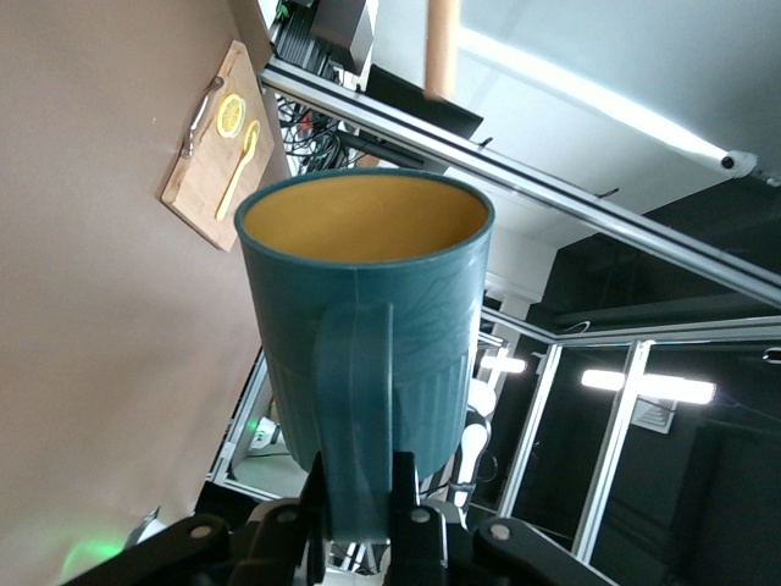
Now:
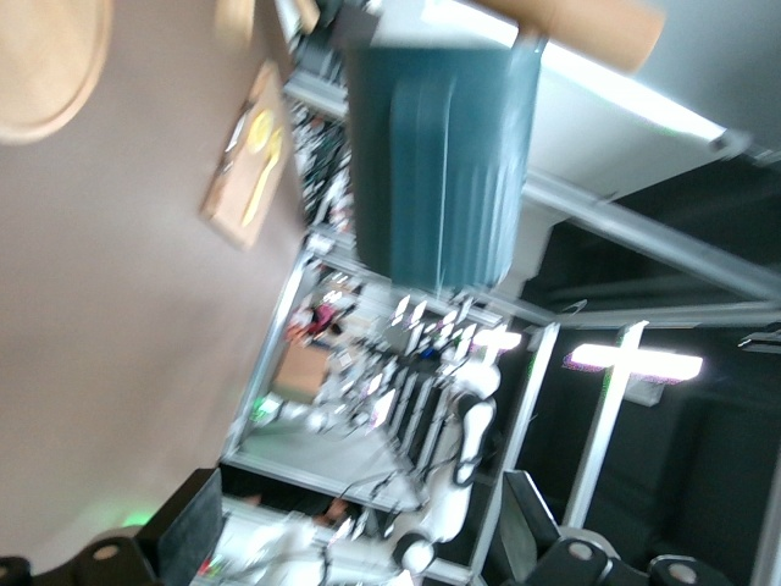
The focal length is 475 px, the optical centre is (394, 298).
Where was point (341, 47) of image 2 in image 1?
[324, 37]
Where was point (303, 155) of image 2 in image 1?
[293, 160]
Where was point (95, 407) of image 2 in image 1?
[19, 407]
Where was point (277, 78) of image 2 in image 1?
[247, 62]
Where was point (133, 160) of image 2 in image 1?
[53, 112]
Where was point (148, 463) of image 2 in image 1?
[106, 480]
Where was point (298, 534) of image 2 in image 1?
hidden
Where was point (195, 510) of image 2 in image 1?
on the gripper
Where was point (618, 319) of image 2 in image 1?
[624, 339]
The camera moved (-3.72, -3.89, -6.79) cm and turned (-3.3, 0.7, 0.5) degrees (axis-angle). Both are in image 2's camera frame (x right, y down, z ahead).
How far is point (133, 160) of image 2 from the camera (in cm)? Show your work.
Same point in image 1: (53, 112)
Lens distortion: small
Without the rotation = (53, 112) rotated by (3.3, -0.7, -0.5) degrees = (34, 81)
Shift in x = 34 - 133 = -99 px
Pixels from centre = 34 - 394 = -360 px
Depth = (focal length * move right - pixels from centre * move ahead) / shift = (475 * (-3.72) - (-360) * (-6.79)) / (-99) = (-1767 - 2444.4) / (-99) = -4211.4 / (-99) = 42.5 cm
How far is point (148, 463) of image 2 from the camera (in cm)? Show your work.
Same point in image 1: (106, 480)
Lens distortion: small
Without the rotation = (106, 480) rotated by (3.3, -0.7, -0.5) degrees = (105, 453)
Shift in x = 105 - 148 = -43 px
Pixels from centre = 105 - 394 = -289 px
Depth = (focal length * move right - pixels from centre * move ahead) / shift = (475 * (-3.72) - (-289) * (-6.79)) / (-43) = (-1767 - 1962.31) / (-43) = -3729.31 / (-43) = 86.7 cm
